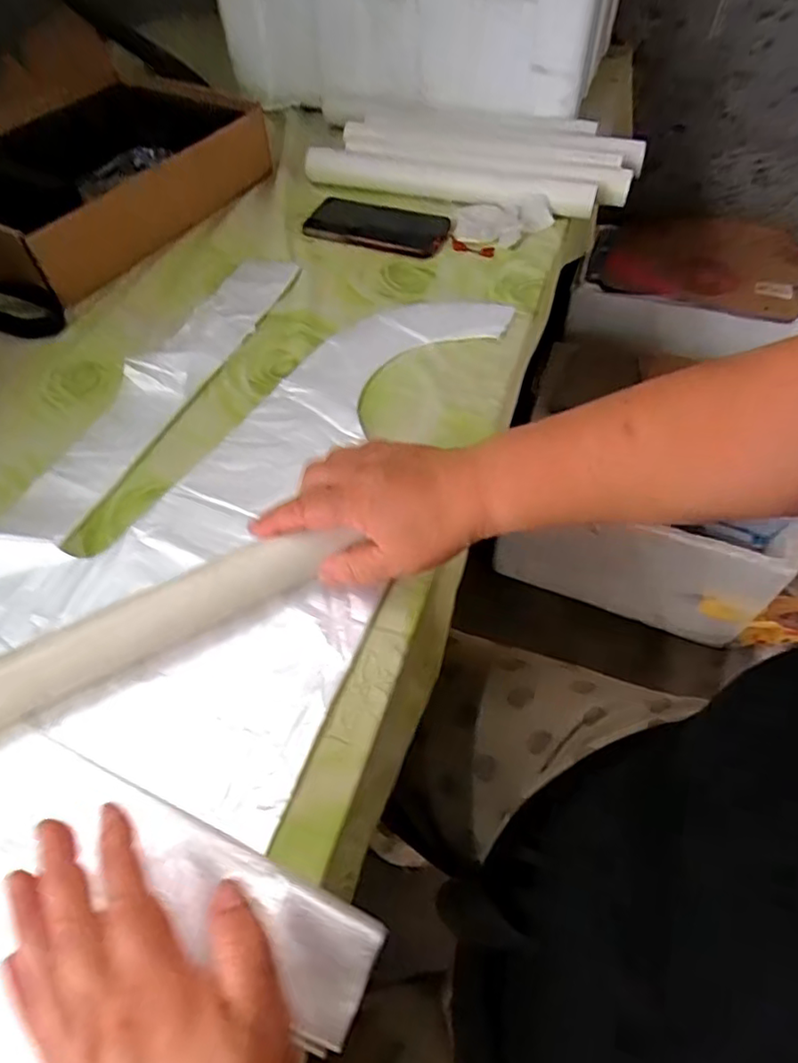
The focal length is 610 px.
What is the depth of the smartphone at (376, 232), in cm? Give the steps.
Edges: (309, 216), (447, 240)
True size across the view: about 16.0 cm
Size in the image = sqrt((447 - 309)^2 + (240 - 216)^2) = 140 px
Distance from the camera = focal length * true size / size in the image = 610 * 16.0 / 140 = 69.7 cm
